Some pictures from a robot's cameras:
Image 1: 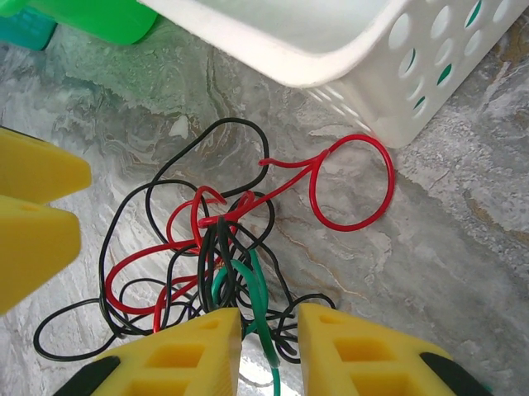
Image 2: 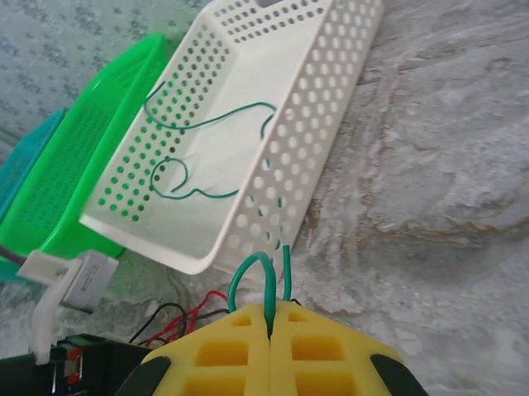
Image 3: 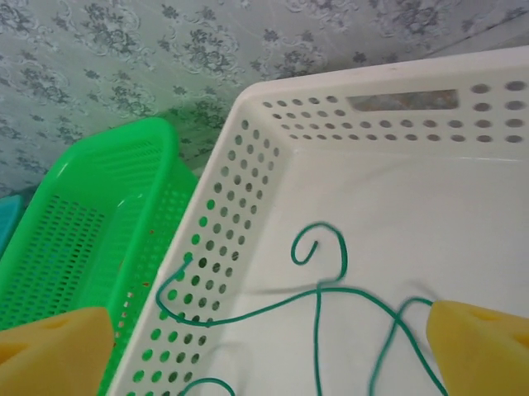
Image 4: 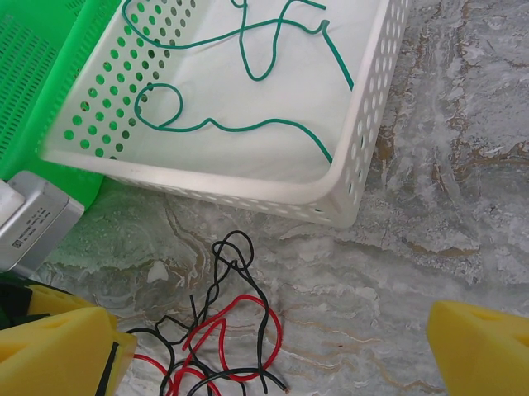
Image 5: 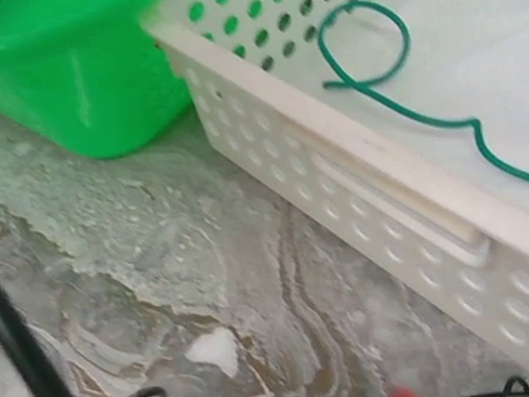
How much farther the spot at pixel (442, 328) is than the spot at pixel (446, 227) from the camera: 5.9 centimetres.
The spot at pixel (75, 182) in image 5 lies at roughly 29.1 centimetres from the camera.
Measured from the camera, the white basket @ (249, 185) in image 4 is 15.5 centimetres away.
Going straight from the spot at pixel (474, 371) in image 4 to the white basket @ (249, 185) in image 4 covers 10.9 centimetres.
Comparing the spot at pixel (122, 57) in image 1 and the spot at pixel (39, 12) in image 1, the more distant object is the spot at pixel (122, 57) in image 1.
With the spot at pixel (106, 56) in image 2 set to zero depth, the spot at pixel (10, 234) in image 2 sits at -10.2 centimetres.
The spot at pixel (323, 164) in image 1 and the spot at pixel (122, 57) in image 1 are 25.8 centimetres apart.
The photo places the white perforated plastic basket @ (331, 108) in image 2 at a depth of 28.3 centimetres.
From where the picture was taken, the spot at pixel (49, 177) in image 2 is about 54.6 centimetres away.
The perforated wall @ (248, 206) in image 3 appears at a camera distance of 28.5 centimetres.
